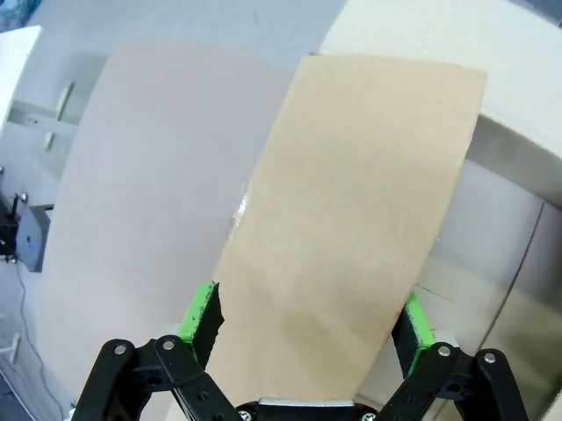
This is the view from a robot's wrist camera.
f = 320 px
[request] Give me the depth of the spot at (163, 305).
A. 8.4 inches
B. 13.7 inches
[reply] B.
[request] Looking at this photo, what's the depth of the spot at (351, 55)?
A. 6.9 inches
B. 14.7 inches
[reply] A.
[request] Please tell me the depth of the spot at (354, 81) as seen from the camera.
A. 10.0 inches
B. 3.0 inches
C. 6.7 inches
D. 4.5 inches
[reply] C.
